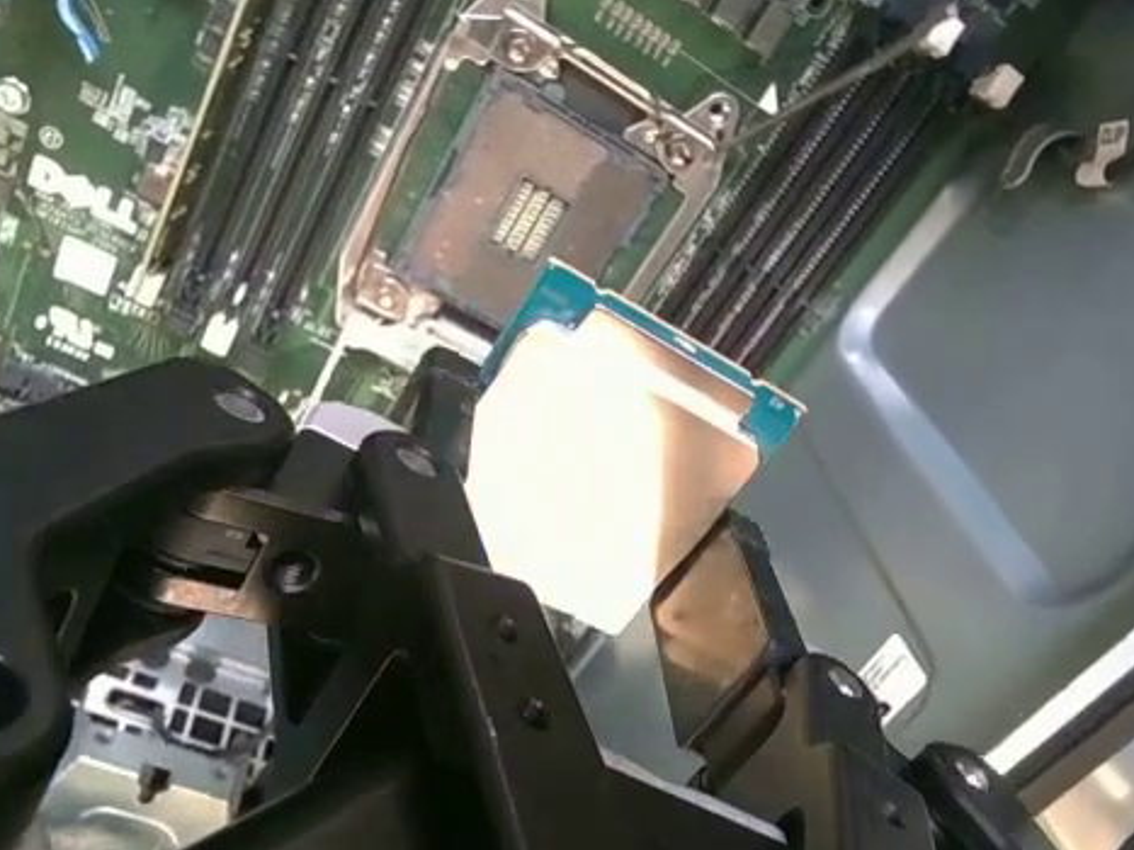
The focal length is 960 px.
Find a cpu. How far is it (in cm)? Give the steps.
Location: (617, 460)
Opposite edges: (485, 390), (707, 524)
Span in pixels = sqrt((707 - 485)^2 + (524 - 390)^2) = 259 px
Real span ≈ 4.1 cm
Depth = focal length * real span / span in pixels = 960 * 4.1 / 259 = 15.2 cm
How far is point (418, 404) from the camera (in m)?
0.133
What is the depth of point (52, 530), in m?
0.074
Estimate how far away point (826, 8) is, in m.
0.227
